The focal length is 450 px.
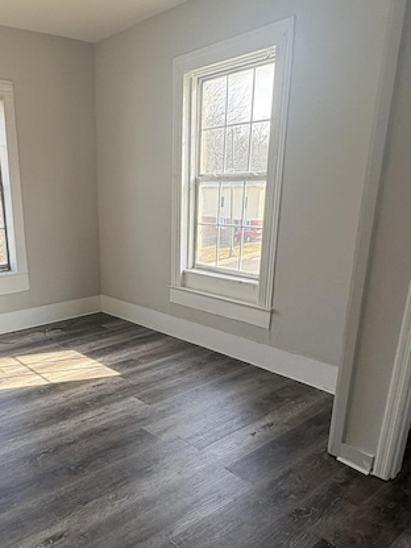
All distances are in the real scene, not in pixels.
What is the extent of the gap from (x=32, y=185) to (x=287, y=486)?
3.52 m

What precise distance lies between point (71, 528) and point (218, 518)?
2.09 feet

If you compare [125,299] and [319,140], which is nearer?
[319,140]

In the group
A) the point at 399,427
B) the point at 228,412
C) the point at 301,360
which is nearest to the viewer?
the point at 399,427

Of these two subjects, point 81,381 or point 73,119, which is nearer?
point 81,381

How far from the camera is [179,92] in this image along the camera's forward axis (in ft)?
12.8

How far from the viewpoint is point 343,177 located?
305 centimetres

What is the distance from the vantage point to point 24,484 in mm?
1958

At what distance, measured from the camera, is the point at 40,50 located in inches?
166

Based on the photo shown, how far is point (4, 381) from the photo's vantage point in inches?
122

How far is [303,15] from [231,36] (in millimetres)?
570

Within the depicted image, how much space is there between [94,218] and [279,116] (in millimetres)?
2361

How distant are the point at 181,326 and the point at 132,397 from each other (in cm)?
130

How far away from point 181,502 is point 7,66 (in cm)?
390

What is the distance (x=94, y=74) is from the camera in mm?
4684

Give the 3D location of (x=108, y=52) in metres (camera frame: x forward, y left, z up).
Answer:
(4.51, 0.97, 2.07)

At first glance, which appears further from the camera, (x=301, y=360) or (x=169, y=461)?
(x=301, y=360)

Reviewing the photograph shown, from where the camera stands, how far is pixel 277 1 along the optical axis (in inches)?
128

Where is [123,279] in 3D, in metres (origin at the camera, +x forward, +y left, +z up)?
(4.73, 0.90, -0.09)

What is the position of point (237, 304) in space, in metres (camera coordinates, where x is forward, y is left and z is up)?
(3.66, -0.23, -0.28)

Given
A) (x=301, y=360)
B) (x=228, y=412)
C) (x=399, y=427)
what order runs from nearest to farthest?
1. (x=399, y=427)
2. (x=228, y=412)
3. (x=301, y=360)

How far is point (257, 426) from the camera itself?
2.66 metres

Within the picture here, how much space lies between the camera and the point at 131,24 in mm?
4203
